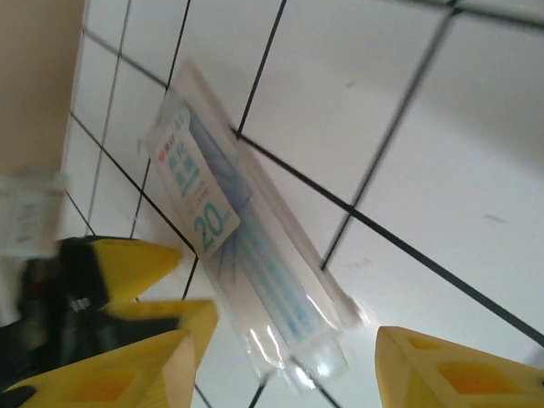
nearest to cam (point (506, 215)|point (398, 215))	point (506, 215)
deeper of point (416, 109) and point (261, 69)	point (261, 69)
distance camera to point (17, 210) (centimeters)	18
range offset point (20, 296) behind point (411, 101) (centimeters)	3
est. distance point (398, 215) to point (416, 109) (centimeters)	5
line length point (411, 101) to point (261, 69) (centimeters)	10
